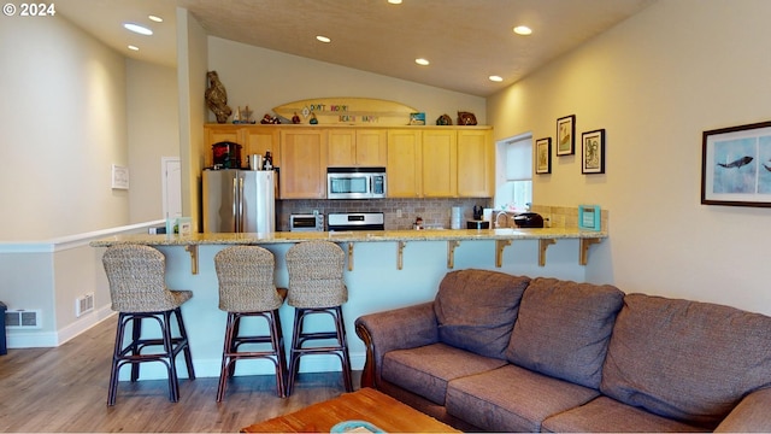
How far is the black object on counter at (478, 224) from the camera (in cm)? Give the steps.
Opposite edges: (466, 224), (490, 224)
True span: about 30.5 cm
Apparent span = 490 - 466 = 24 px
Focal length: about 490 px
Distance from the camera = focal length * true span / apparent span = 490 * 30.5 / 24 = 622.7 cm
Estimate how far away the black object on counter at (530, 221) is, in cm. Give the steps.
Opposite edges: (513, 220), (544, 220)
True span: about 28.5 cm
Apparent span = 544 - 513 = 31 px
Distance from the camera = focal length * true span / apparent span = 490 * 28.5 / 31 = 450.5 cm
